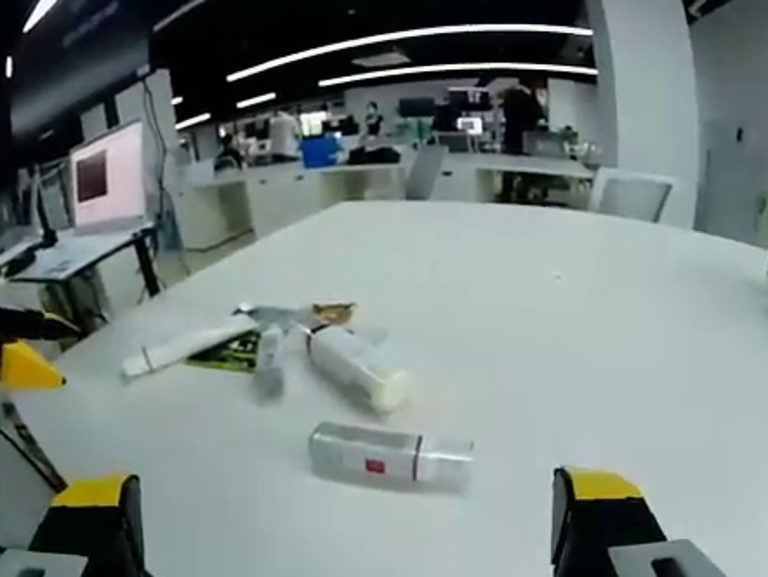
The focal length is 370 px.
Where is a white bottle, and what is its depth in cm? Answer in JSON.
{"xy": [341, 355], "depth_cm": 35.4}
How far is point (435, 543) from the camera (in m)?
0.204
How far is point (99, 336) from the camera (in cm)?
55.4
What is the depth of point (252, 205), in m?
3.051
